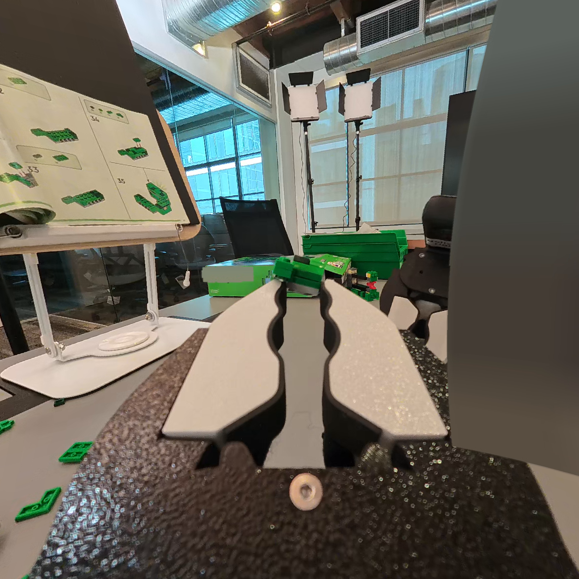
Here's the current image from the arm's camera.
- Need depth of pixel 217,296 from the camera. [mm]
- 688 mm
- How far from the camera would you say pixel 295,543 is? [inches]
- 1.6 in
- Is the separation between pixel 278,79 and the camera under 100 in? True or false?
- false
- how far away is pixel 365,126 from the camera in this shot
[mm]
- 4146 mm
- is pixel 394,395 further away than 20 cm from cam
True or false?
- false
